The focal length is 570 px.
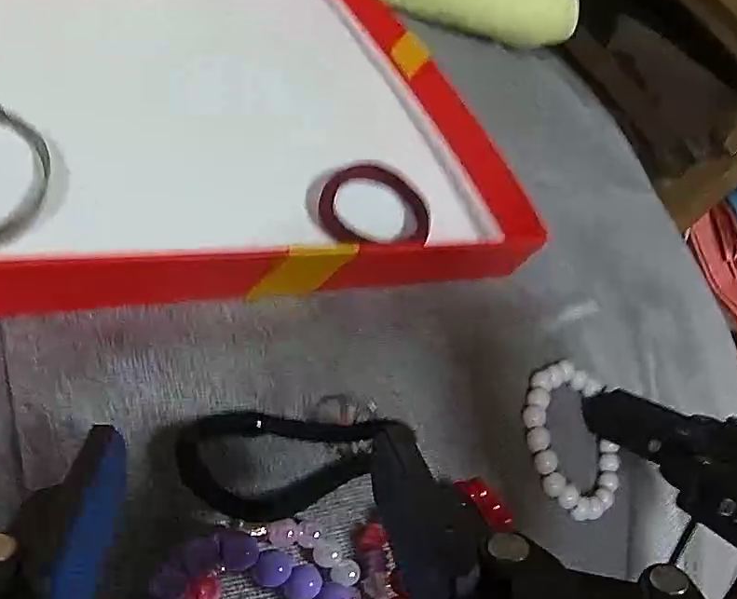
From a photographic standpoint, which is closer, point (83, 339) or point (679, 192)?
point (83, 339)

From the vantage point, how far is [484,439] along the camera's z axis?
0.664 feet

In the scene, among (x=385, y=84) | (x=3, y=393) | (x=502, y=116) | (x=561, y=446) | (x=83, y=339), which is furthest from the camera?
(x=502, y=116)

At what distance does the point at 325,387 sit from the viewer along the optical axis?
175 millimetres

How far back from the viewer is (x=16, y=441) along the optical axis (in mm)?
115

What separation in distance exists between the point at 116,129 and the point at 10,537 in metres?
0.155

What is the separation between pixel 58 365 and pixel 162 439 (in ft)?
0.110

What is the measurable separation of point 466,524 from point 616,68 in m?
0.898

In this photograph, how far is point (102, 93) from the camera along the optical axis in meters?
0.189

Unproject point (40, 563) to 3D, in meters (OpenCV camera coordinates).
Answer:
(-0.045, 0.039, 0.066)

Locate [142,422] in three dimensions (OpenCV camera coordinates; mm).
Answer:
(-57, 32, 136)

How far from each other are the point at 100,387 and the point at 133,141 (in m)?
0.095

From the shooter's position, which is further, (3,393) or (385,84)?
(385,84)

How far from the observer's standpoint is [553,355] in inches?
10.09

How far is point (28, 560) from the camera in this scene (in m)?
0.066

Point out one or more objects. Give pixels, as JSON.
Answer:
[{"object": "black band", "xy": [273, 464]}, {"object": "dark red bangle", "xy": [371, 212]}]

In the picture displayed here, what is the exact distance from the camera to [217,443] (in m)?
0.145

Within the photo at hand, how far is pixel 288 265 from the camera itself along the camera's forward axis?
0.167 meters
